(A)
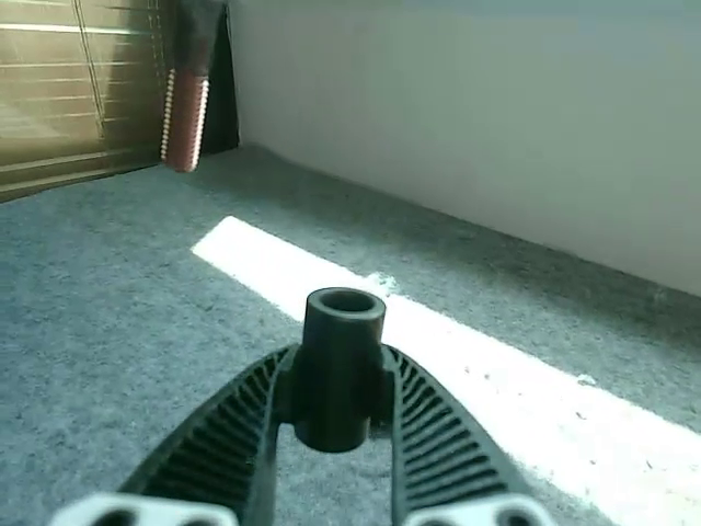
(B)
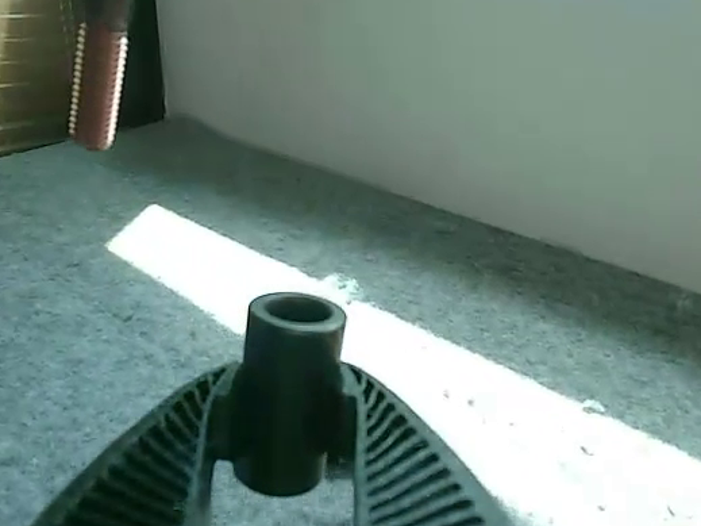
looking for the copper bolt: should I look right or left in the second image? left
